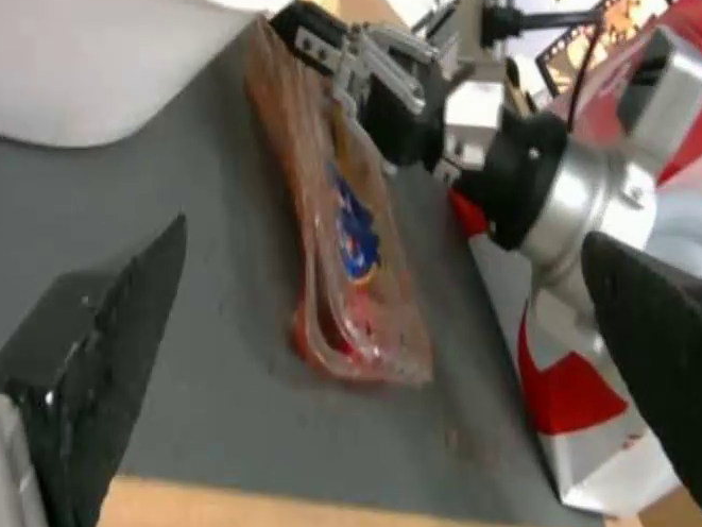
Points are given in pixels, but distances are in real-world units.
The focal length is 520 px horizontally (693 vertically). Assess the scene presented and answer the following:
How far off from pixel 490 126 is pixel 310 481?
0.170 m

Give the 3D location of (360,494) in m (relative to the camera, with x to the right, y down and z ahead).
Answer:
(0.005, 0.089, 0.268)

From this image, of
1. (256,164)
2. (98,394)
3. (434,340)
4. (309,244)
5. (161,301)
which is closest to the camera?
(98,394)

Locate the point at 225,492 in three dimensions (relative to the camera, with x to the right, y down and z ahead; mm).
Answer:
(-50, 69, 206)

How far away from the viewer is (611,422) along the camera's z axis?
0.444 meters

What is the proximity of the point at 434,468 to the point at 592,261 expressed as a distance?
0.240 m

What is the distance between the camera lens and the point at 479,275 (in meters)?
0.575

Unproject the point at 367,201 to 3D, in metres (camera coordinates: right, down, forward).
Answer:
(0.011, -0.030, 0.328)

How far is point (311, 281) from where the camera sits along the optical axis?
0.853 feet

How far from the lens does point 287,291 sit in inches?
11.42

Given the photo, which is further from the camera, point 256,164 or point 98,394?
point 256,164

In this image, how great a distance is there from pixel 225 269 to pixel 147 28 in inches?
4.45

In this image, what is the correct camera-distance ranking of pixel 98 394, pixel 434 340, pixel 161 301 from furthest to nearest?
pixel 434 340 > pixel 161 301 > pixel 98 394

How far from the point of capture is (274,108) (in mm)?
324

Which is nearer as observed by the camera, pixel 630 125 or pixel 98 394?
pixel 98 394

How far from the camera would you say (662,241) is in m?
0.292

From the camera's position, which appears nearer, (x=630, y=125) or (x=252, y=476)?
(x=252, y=476)

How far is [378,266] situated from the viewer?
1.017ft

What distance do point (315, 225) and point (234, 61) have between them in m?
0.139

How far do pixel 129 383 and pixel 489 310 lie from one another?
1.606 ft

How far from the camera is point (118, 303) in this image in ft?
0.303

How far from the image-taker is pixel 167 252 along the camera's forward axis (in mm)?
115

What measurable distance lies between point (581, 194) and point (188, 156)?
0.216 metres
